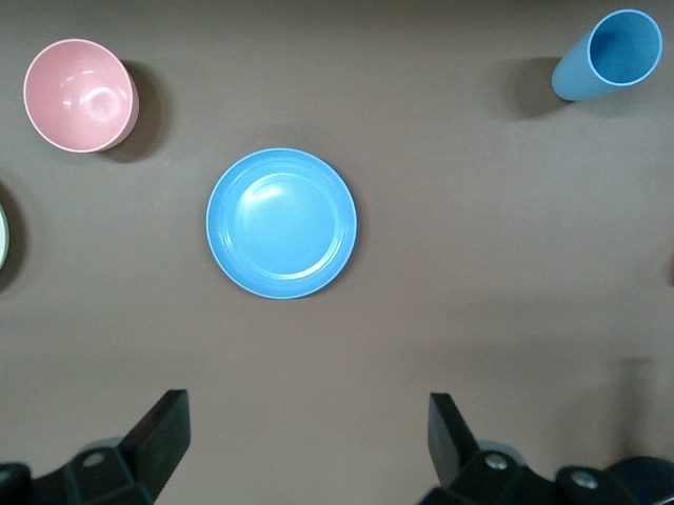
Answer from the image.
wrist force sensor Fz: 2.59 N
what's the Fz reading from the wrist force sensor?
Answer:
The wrist force sensor reads 2.59 N on Fz.
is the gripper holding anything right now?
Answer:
No, the gripper jaws are open with nothing between them.
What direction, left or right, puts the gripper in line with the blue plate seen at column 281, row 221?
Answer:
left
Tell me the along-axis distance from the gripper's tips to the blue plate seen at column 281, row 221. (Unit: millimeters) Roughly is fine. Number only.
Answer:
397
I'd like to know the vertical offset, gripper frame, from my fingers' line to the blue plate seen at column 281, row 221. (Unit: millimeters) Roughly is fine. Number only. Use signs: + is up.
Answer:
+58
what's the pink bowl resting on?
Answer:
The pink bowl is resting on a plain grey-beige surface.
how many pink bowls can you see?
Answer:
There is one pink bowl.
